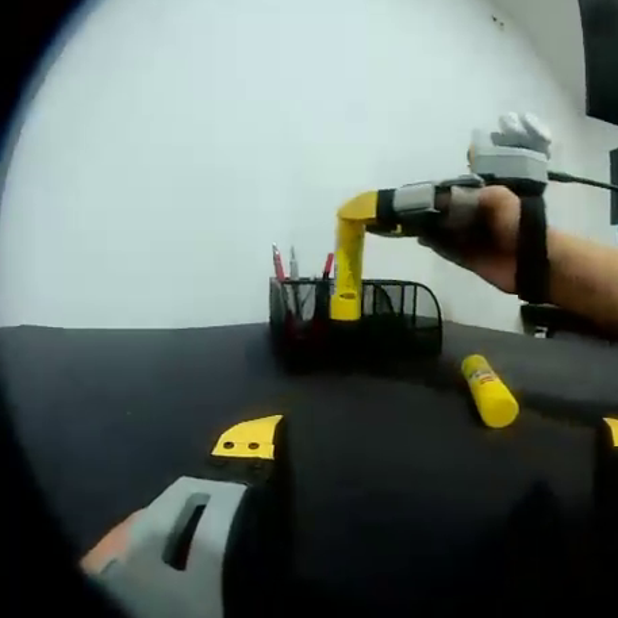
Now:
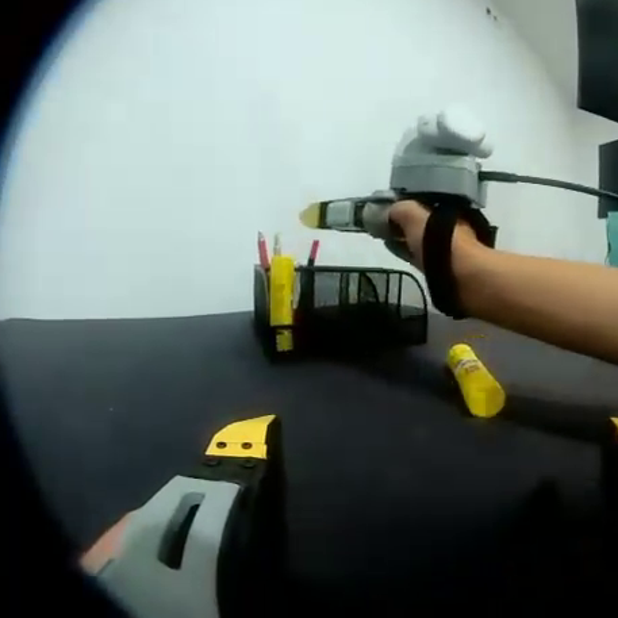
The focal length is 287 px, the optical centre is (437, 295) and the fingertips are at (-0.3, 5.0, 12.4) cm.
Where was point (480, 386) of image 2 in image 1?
[493, 396]
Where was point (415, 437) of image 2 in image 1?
[427, 444]
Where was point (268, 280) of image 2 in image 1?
[284, 292]
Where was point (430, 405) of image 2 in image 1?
[443, 414]
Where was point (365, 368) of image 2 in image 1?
[379, 379]
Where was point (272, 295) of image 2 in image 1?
[288, 306]
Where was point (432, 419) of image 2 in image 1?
[444, 428]
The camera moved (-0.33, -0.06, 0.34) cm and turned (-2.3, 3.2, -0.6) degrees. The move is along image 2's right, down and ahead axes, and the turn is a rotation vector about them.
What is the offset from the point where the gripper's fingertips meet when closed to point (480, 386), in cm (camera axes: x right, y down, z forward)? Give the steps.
In image 1: (493, 396)
Lens distortion: small
Without the rotation = (493, 396) rotated by (2.3, -3.2, 0.6) degrees = (475, 383)
Shift in x = 475 - 480 = -5 px, too small to triangulate
Estimated depth: about 20.6 cm
Right of the camera: about 3.3 cm
Down from the camera: about 6.8 cm
From the fingertips = (right, down, depth) - fingertips = (3.3, 6.8, 20.6) - (-0.3, 5.0, 12.4) = (3.6, 1.8, 8.2) cm
Would the fingertips close on that exact spot? no
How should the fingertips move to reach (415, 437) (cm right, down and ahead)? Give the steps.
In image 1: (427, 444)
Lens distortion: too large to triangulate
Estimated depth: about 17.2 cm
Right of the camera: about -1.4 cm
Down from the camera: about 9.3 cm
From the fingertips = (right, down, depth) - fingertips = (-1.4, 9.3, 17.2) - (-0.3, 5.0, 12.4) = (-1.1, 4.3, 4.8) cm
Would the fingertips close on that exact spot? no
